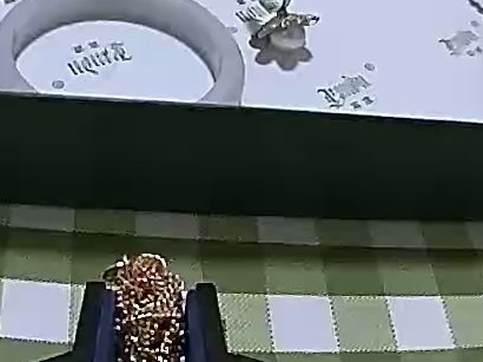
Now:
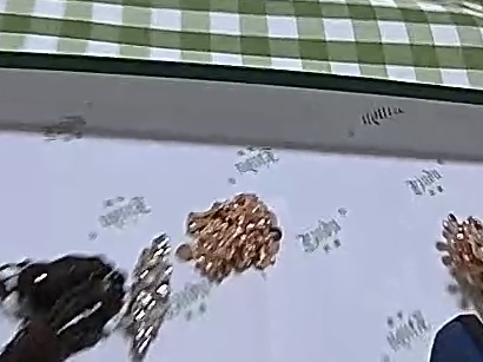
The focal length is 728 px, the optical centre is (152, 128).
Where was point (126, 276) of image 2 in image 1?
out of view
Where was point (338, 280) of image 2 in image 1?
out of view
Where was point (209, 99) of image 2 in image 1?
out of view
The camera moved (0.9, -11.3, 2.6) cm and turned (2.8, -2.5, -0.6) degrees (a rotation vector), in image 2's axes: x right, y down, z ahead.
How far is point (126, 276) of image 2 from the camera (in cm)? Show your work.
In image 1: out of view, so can't triangulate
Estimated depth ≈ 24.1 cm
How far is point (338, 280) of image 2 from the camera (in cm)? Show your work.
In image 1: out of view, so can't triangulate
Estimated depth ≈ 24.7 cm
